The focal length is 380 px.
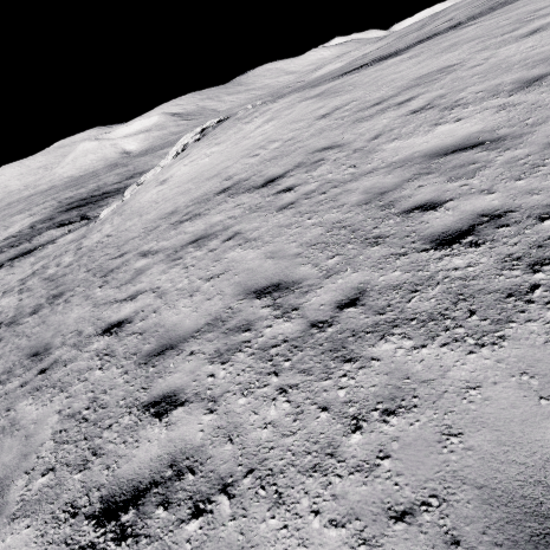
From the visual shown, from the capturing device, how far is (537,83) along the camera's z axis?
697 cm

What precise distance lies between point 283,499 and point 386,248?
3.02 metres

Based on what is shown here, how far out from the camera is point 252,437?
331cm

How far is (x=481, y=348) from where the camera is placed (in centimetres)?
297

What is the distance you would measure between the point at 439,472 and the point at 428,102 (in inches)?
343

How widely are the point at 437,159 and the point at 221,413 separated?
5.34 metres

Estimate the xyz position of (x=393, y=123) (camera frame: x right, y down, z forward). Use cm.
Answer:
(280, -363, 882)

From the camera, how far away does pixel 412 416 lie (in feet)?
9.15

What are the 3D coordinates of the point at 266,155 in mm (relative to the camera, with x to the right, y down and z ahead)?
(-288, -3941, 12027)

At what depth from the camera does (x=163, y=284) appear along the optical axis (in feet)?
24.6

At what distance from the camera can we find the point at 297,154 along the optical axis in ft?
34.5

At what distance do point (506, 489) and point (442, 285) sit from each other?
1.90 m

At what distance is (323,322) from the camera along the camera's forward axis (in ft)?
13.5

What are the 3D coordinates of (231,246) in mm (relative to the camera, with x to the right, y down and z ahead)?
(-867, -580, 7322)

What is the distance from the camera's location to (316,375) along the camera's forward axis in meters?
3.54

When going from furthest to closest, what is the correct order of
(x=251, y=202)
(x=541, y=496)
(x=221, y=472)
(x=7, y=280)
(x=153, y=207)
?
(x=7, y=280), (x=153, y=207), (x=251, y=202), (x=221, y=472), (x=541, y=496)

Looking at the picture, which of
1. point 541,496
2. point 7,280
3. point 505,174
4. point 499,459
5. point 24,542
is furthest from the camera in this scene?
point 7,280

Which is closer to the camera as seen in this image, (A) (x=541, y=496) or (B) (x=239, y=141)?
(A) (x=541, y=496)

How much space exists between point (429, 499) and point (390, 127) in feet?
26.8

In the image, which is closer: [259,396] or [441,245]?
[259,396]

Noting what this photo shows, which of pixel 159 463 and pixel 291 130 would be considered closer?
pixel 159 463

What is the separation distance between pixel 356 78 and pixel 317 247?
1127 cm

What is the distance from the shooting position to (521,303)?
3169mm
